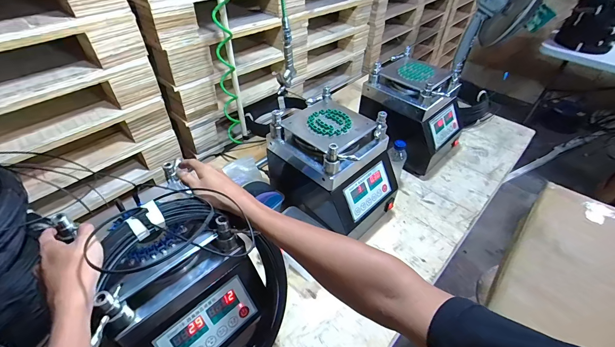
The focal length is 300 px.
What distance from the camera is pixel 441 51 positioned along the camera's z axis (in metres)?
2.421

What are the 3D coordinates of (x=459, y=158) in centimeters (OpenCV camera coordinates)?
(54.2, -5.2, 106.0)

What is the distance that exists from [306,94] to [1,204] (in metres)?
1.169

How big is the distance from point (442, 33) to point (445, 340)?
7.913 ft

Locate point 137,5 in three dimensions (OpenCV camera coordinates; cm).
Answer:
(-46.4, -45.8, 81.4)

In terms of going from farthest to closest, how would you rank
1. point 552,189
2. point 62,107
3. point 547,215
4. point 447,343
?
point 552,189 → point 547,215 → point 62,107 → point 447,343

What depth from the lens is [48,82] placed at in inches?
27.97

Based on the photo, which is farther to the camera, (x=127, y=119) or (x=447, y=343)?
(x=127, y=119)

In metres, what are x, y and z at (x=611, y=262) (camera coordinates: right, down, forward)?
(0.955, 0.278, 0.935)

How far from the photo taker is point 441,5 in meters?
2.023

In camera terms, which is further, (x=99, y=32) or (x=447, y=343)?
(x=99, y=32)

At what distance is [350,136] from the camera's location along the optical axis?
2.236 feet

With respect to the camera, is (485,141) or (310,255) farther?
(485,141)

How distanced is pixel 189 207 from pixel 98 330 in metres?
0.181

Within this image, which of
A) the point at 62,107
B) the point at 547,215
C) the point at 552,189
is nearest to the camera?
the point at 62,107

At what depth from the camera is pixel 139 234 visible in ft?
1.334

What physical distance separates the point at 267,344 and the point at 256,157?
0.693m

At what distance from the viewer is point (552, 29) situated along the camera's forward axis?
210.3 centimetres

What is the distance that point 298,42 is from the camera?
122.4 centimetres

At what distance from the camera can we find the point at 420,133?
35.85 inches

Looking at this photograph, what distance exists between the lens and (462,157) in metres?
1.065

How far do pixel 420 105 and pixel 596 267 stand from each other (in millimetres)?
739

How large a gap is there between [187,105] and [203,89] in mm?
74
